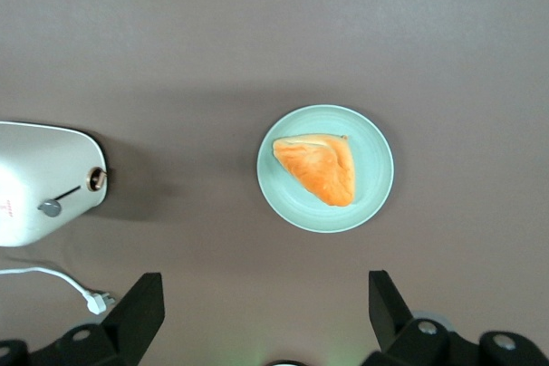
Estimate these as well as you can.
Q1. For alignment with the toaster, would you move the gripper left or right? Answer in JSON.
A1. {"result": "left"}

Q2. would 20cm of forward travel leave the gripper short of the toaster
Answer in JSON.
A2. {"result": true}

